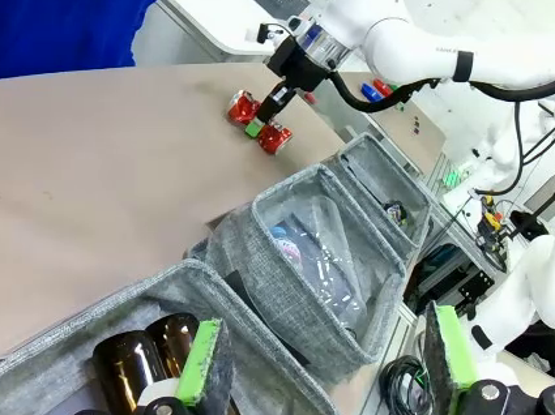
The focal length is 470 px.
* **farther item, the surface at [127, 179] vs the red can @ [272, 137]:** red can @ [272, 137]
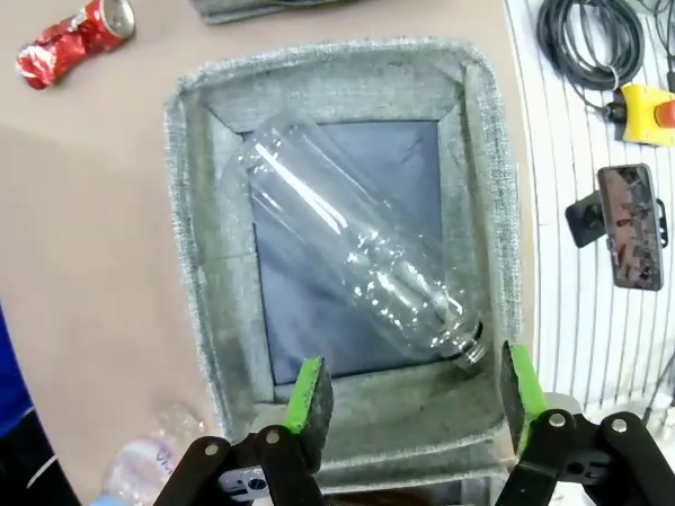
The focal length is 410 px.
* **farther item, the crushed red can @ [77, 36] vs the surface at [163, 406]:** surface at [163, 406]
